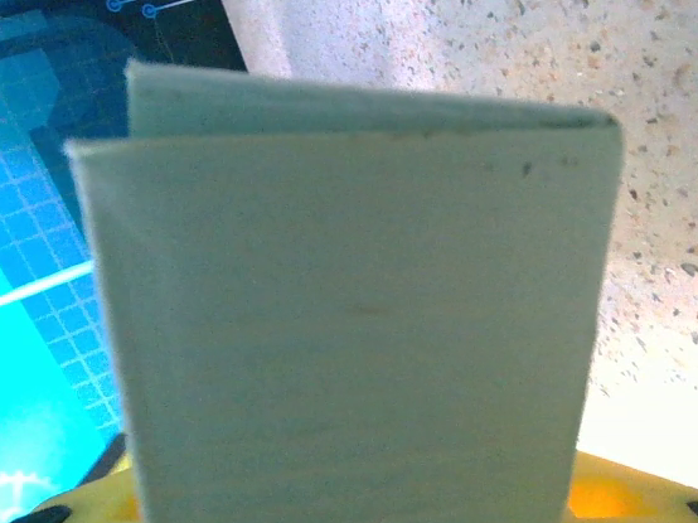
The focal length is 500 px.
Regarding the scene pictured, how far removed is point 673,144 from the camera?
0.329 feet

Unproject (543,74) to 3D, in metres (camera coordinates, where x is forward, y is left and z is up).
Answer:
(0.130, -0.052, 0.050)

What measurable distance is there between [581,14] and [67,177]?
2.373 ft

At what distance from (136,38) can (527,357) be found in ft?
2.518

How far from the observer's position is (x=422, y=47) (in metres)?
0.187

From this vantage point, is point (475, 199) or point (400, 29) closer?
point (475, 199)

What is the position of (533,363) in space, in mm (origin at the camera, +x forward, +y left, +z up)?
(47, -18, -10)

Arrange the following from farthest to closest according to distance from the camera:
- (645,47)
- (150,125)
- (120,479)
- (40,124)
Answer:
1. (40,124)
2. (645,47)
3. (120,479)
4. (150,125)

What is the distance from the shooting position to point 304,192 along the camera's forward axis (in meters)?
0.040

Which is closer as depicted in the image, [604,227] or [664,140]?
[604,227]

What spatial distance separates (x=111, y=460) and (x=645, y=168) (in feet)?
0.589

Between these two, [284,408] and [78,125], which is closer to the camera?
[284,408]

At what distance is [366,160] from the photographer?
0.040 meters

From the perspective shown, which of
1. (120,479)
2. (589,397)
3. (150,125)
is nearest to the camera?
(150,125)

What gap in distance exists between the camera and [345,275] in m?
0.043

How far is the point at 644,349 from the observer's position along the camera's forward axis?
0.132 m

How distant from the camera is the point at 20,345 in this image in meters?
0.704

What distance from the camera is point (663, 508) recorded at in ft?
0.193

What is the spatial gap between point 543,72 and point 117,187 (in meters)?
0.123

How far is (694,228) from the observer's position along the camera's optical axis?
103mm

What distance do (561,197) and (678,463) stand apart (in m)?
0.137

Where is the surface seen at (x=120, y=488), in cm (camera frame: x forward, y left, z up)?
(6.9, 3.2, -3.1)

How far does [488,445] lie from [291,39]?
1.231 ft
